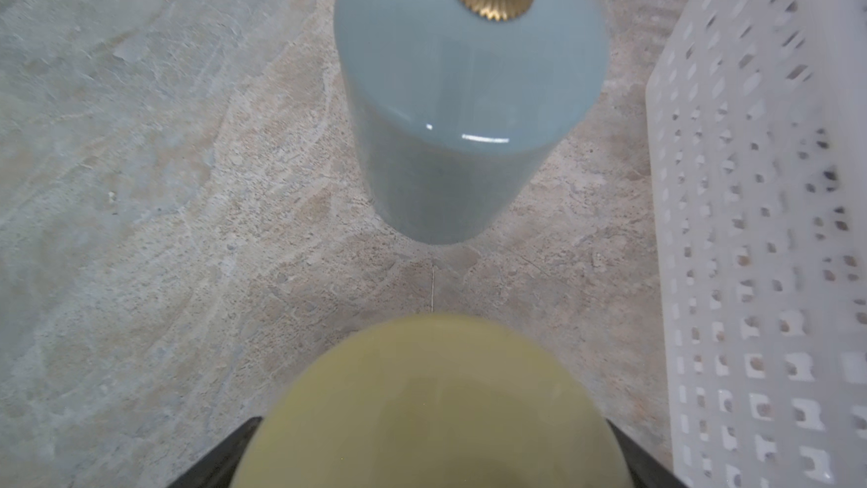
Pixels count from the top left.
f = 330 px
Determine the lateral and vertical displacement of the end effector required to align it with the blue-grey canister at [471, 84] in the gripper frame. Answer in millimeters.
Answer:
right by 9 mm and up by 83 mm
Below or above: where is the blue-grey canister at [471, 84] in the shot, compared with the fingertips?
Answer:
above
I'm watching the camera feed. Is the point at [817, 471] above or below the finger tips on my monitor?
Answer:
below
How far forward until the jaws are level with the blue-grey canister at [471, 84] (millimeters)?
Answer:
25 mm
